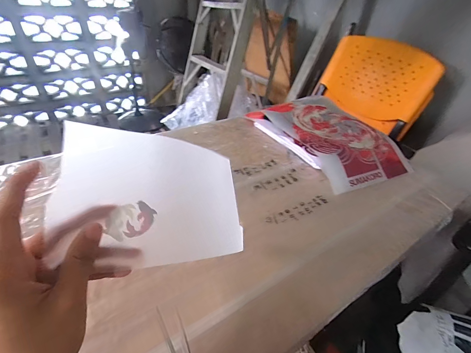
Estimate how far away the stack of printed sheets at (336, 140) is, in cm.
69.0
